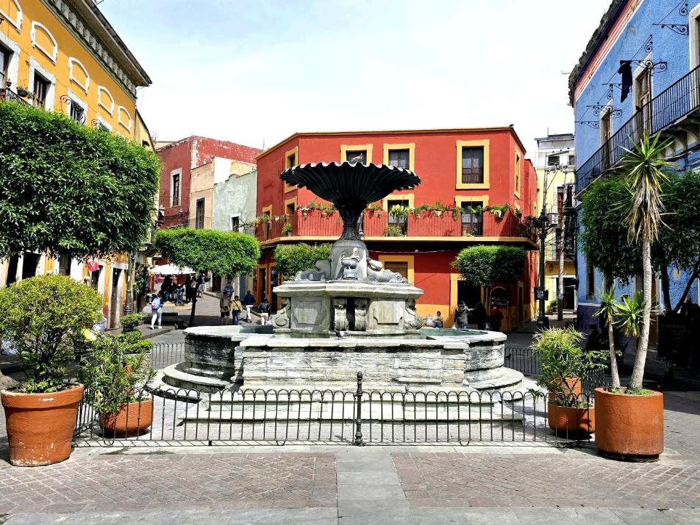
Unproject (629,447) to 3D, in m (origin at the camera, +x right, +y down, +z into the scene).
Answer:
(3.00, 1.99, 5.93)

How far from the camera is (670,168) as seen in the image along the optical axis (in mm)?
13888

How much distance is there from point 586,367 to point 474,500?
9.76 ft

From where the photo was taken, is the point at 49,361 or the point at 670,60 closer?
the point at 49,361

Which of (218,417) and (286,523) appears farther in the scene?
(218,417)

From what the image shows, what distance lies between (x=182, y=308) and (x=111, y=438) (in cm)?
2842

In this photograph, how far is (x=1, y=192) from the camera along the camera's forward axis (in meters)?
10.8

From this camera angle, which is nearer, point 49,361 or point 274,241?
point 49,361

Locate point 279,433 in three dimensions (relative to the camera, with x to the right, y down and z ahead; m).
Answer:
(-0.89, 2.15, 6.98)

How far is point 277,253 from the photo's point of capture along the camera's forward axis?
25755mm

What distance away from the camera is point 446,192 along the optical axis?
28.6m

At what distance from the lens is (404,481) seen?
5.23 m

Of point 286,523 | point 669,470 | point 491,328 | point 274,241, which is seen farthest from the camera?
point 274,241

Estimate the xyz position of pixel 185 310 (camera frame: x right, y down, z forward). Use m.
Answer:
(-9.70, 2.83, 32.64)

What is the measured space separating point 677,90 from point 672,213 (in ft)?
25.6

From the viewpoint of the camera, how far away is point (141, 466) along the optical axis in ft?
18.6

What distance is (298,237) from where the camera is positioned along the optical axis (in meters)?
28.2

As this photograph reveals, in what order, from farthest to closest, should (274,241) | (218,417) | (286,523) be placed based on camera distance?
(274,241) > (218,417) > (286,523)

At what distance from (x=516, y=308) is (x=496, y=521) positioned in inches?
999

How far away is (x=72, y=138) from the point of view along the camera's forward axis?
38.1 ft

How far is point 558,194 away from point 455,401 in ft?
123

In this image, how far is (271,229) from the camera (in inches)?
1226

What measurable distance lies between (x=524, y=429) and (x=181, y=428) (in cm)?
437
